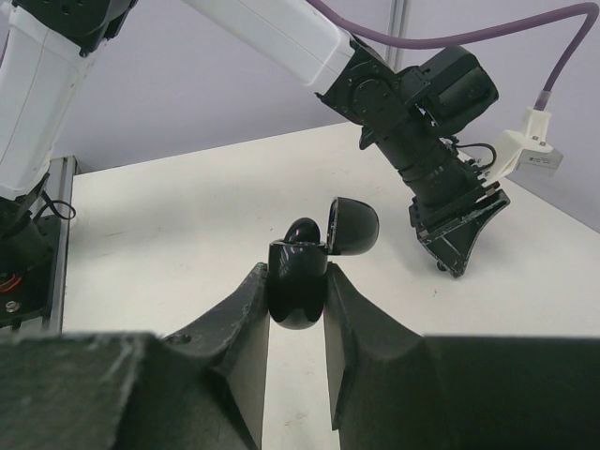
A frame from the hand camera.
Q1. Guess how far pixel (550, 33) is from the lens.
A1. 53.4 cm

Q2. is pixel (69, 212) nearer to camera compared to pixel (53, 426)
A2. no

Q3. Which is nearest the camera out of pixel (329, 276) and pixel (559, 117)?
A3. pixel (329, 276)

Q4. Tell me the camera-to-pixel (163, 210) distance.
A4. 56.5 cm

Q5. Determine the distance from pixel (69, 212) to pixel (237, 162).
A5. 28.5 cm

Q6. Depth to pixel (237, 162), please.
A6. 68.1 cm

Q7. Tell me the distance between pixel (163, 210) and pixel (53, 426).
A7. 57.1 cm

